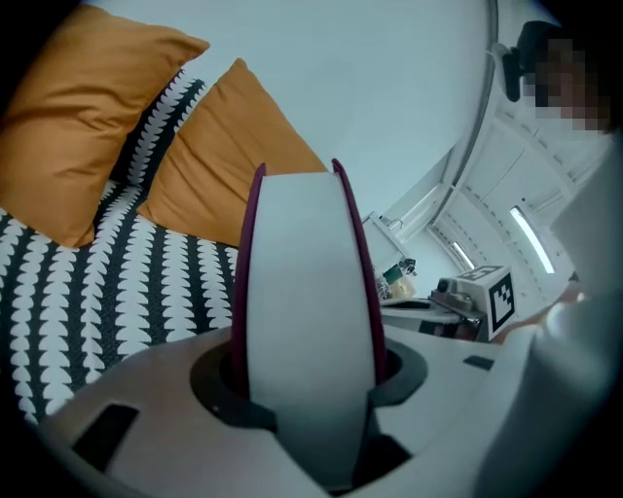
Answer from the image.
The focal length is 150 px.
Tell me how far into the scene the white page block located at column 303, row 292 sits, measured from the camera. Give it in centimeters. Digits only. 7.2
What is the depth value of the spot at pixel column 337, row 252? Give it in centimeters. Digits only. 7.9
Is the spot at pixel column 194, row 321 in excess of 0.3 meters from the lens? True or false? false
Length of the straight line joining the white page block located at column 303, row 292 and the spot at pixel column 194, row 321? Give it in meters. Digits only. 0.215
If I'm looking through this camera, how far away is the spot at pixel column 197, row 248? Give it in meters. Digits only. 0.252
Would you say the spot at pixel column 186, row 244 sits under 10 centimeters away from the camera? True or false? false
